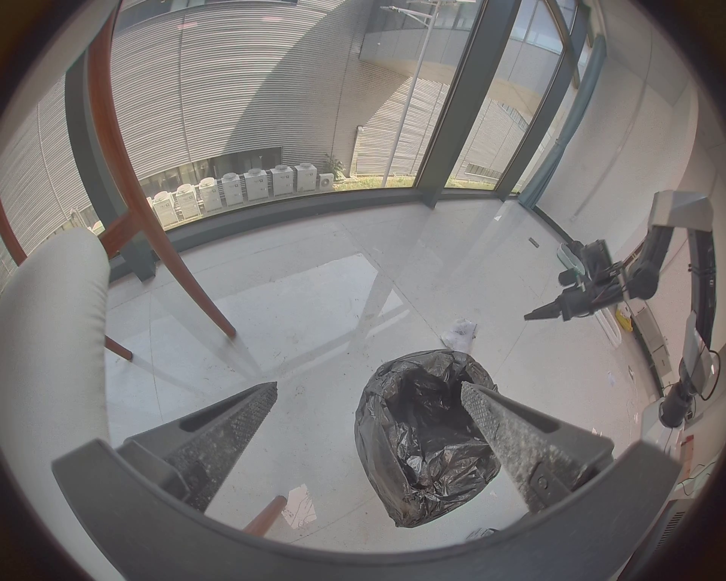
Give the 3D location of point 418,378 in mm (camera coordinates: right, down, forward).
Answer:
(86, 135, 284)

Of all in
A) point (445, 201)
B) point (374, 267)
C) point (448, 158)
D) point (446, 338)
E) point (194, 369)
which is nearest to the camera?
point (194, 369)

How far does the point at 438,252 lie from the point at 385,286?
379 millimetres

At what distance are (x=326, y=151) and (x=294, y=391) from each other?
2.848ft

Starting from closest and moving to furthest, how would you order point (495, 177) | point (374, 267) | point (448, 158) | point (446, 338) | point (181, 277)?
1. point (181, 277)
2. point (446, 338)
3. point (374, 267)
4. point (448, 158)
5. point (495, 177)

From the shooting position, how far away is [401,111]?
2.314ft

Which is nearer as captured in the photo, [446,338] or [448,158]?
[446,338]

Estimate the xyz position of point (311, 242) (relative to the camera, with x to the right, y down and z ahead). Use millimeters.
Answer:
(-203, -193, 752)

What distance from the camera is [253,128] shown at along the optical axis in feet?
1.594

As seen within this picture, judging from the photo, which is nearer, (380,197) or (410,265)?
(410,265)

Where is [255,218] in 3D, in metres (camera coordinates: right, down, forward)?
(-0.427, -0.290, 0.703)

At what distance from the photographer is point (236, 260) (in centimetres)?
62.7

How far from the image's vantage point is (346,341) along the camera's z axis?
54.5 centimetres

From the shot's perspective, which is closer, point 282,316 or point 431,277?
point 282,316

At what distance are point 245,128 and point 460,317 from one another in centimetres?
100.6

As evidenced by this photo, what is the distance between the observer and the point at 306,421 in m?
0.393

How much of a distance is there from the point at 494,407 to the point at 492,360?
704mm

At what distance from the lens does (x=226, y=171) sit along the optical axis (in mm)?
541

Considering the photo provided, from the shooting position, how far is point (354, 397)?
17.75 inches

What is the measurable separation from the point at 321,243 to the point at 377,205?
0.452 metres

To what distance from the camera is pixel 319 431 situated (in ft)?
1.256

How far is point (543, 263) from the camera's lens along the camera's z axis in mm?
1188

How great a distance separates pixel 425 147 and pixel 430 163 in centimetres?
10.3
